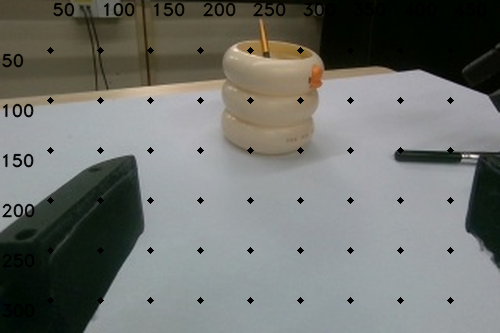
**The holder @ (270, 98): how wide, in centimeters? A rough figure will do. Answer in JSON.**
{"answer_cm": 10}

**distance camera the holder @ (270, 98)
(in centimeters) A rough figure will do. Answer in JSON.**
{"answer_cm": 32}

